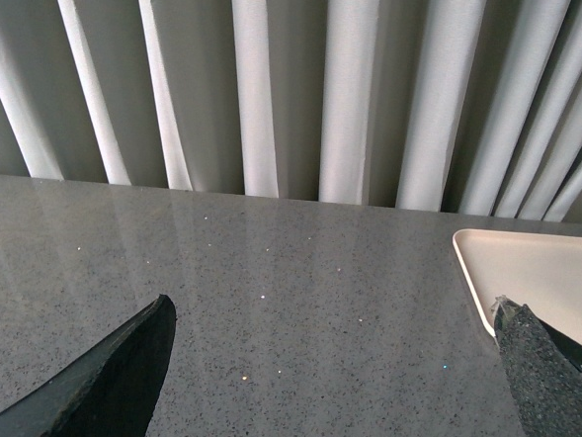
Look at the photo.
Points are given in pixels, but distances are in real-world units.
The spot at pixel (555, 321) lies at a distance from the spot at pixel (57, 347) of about fifty-three centimetres.
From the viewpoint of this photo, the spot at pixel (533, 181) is sixty centimetres away.
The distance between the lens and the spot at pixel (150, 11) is fifty-one centimetres.
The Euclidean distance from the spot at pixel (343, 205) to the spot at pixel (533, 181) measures thirty centimetres.
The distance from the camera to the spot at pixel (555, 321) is forty-three centimetres.
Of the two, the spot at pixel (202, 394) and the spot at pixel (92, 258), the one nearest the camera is the spot at pixel (202, 394).
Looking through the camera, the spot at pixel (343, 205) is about sixty-seven centimetres away.
